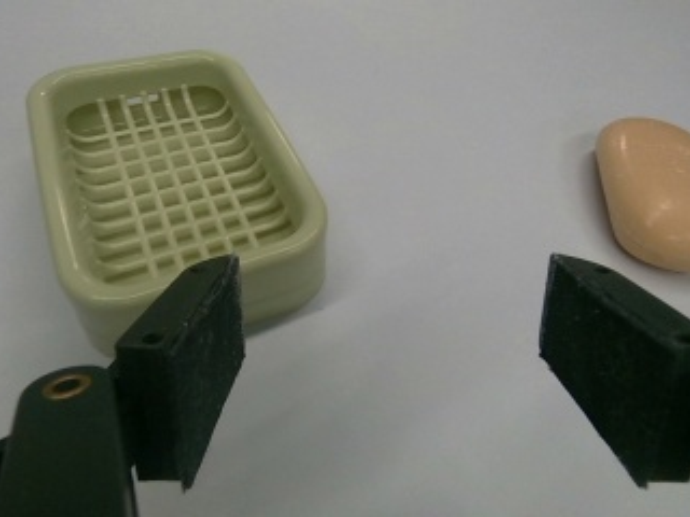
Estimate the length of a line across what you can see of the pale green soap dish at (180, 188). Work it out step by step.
Actual size ≈ 8.4 cm
Edge pixels: (46, 221), (300, 163)
Size in pixels = √((300 − 46)² + (221 − 163)²) = 261 px
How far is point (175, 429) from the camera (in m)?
0.069
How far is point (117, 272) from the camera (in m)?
0.150
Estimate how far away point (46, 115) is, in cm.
17.0
